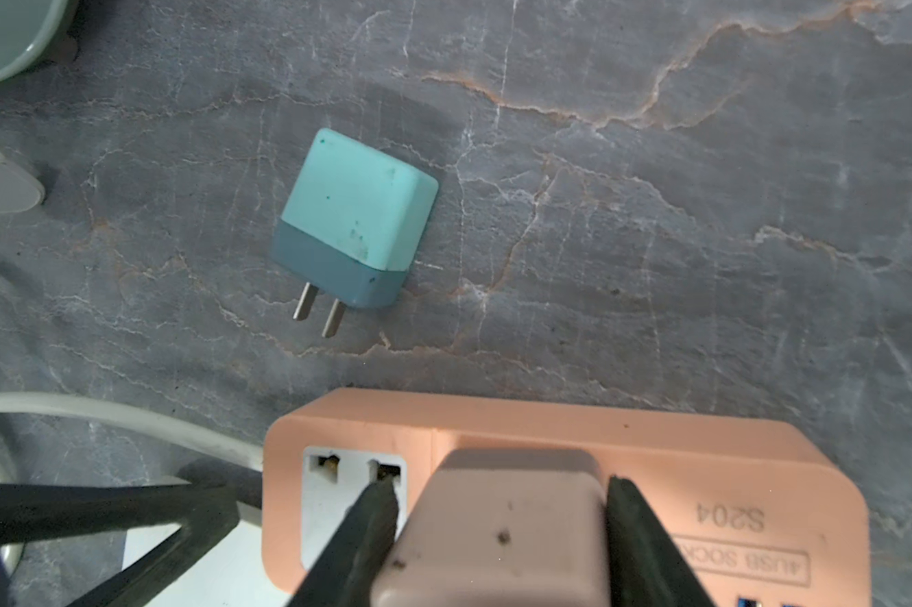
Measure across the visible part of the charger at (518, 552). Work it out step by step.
True size ~ 3.7 cm
Edges: (392, 552), (607, 552)
Apparent size = 607 - 392 = 215 px
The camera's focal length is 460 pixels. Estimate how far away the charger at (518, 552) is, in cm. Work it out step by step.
Distance from the camera = focal length * true size / apparent size = 460 * 3.7 / 215 = 7.9 cm
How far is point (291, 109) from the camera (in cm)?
18.5
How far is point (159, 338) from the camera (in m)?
0.20
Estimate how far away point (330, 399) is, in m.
0.15
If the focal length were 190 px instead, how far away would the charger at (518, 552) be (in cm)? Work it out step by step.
Distance from the camera = focal length * true size / apparent size = 190 * 3.7 / 215 = 3.3 cm
